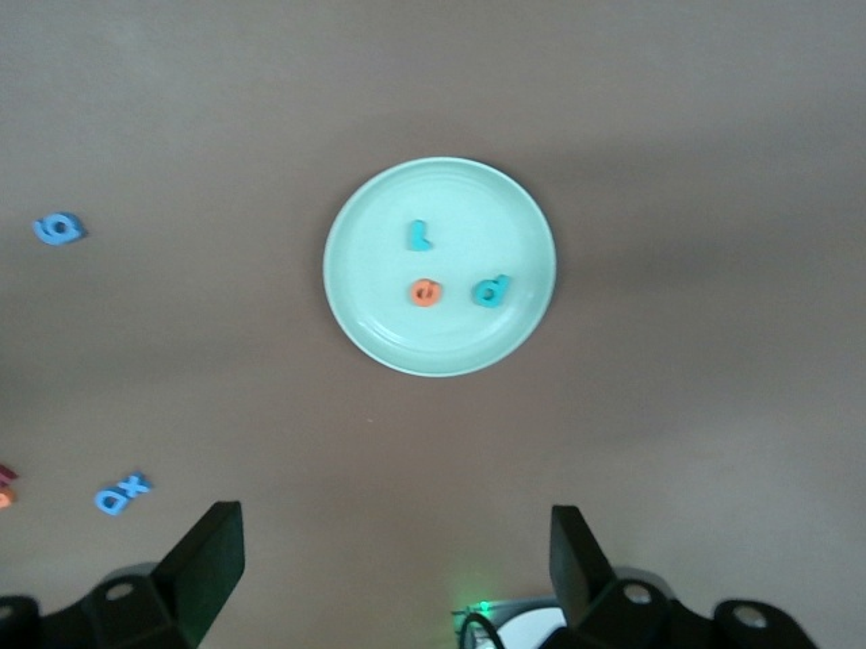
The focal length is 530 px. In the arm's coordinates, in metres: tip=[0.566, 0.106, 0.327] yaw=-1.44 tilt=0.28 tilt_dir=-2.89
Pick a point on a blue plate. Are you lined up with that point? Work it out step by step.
Blue plate: at (482, 230)
Going straight down, the gripper lands at: (407, 251)
Gap right in the image ≈ 0.067 m
Gap up in the image ≈ 0.017 m
Image right, in the arm's axes = (cos(yaw), sin(yaw)) = (cos(-1.44), sin(-1.44)) = (0.130, -0.991)
Image up, in the arm's axes = (-sin(yaw), cos(yaw)) = (0.991, 0.130)
Move = gap right × image right + gap up × image up = 0.067 × (0.130, -0.991) + 0.017 × (0.991, 0.130) = (0.026, -0.064) m
New position = tip + move = (0.566, 0.106) + (0.026, -0.064) = (0.592, 0.042) m
Length of the move = √(0.026² + (-0.064)²) = 0.069 m
Lined up (within 0.02 m)? 0.069 ≥ 0.02, so no
